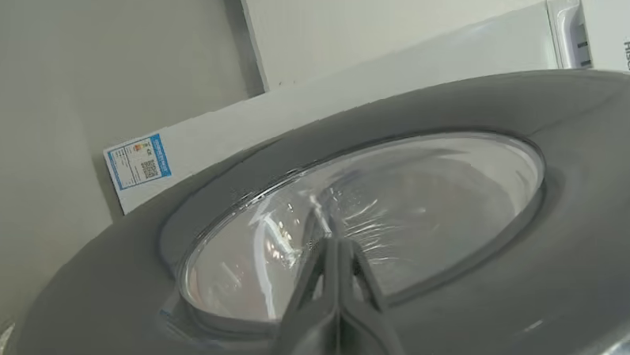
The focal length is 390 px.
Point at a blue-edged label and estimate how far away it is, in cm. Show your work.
Position in the image: (139, 160)
Edges: (130, 141), (145, 183)
Span in pixels = sqrt((145 - 130)**2 + (183 - 141)**2) = 45 px
True span ~ 7.0 cm
Distance from the camera = focal length * true span / span in pixels = 390 * 7.0 / 45 = 60.7 cm
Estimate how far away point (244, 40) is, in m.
1.12
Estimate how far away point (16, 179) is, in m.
0.47
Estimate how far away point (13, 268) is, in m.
0.44
